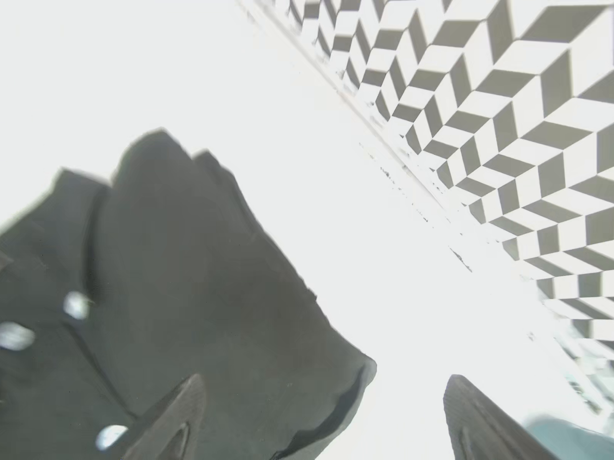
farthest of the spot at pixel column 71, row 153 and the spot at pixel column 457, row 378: the spot at pixel column 71, row 153
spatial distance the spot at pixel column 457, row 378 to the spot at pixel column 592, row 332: 29.2 centimetres
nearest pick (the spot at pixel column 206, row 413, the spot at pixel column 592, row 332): the spot at pixel column 206, row 413
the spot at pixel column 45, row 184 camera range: 18.1 centimetres
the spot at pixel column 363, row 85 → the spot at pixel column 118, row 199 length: 25.5 centimetres
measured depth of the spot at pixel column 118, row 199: 18.8 centimetres
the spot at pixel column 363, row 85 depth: 28.0 centimetres
